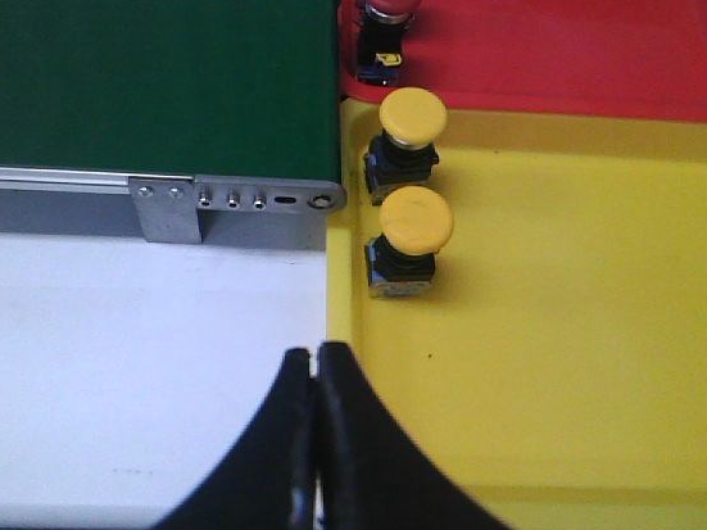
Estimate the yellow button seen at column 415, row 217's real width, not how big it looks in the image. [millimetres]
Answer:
36 millimetres
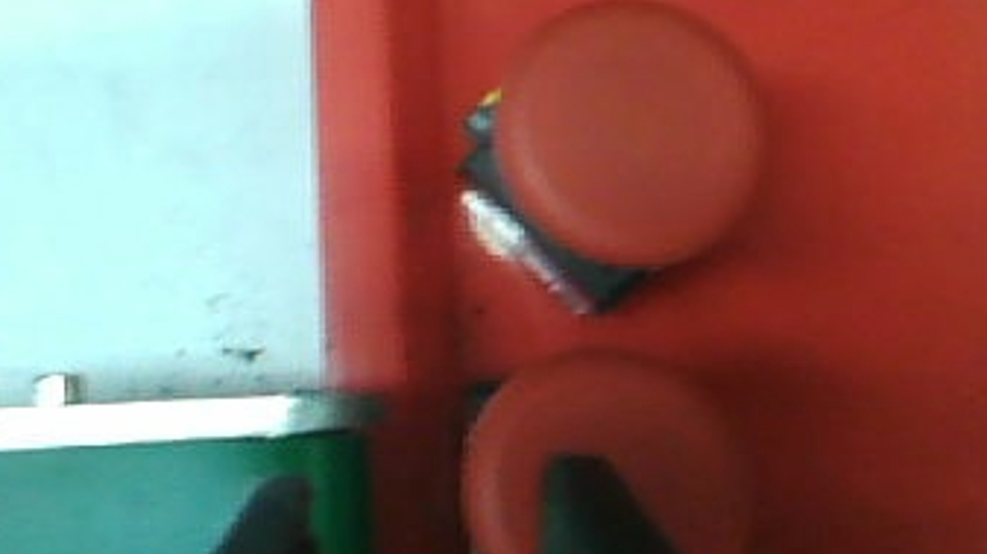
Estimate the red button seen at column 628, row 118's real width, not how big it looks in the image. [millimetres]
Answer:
36 millimetres
